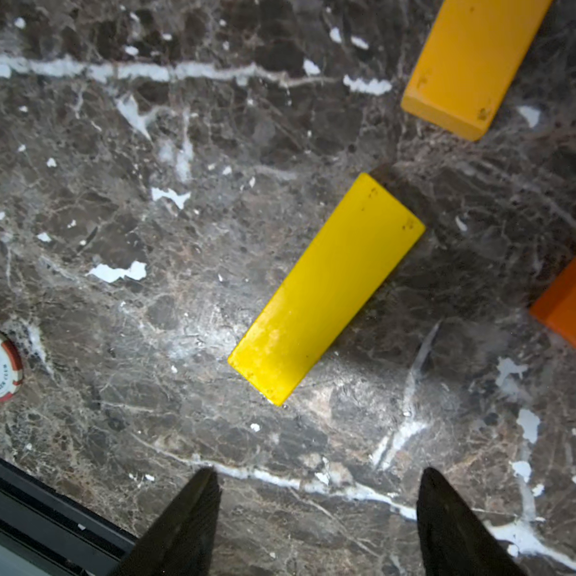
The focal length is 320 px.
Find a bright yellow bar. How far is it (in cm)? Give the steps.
Pixel: (369, 233)
Edge pixels: (247, 379), (395, 199)
Apparent span = √((395 − 247)² + (379 − 199)²) = 233 px
True span ≈ 8.9 cm
Distance from the camera = focal length × true span / apparent span = 320 × 8.9 / 233 = 12.2 cm
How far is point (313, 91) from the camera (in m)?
0.124
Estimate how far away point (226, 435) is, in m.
0.162
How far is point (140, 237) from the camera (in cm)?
14.9
